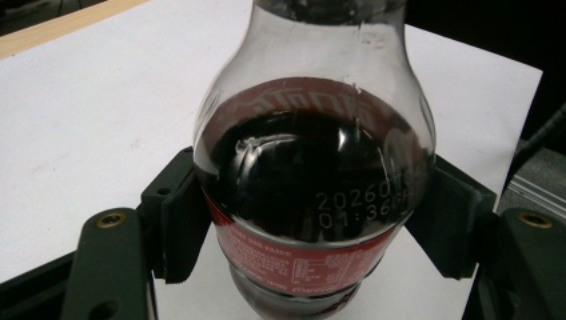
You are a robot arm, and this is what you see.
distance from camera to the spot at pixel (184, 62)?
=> 13.3 inches
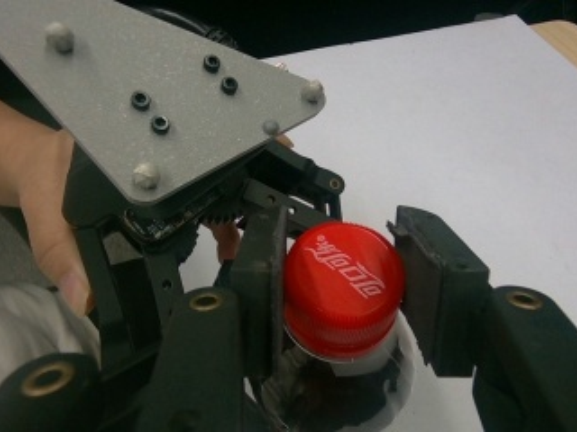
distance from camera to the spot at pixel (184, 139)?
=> 3.8 inches
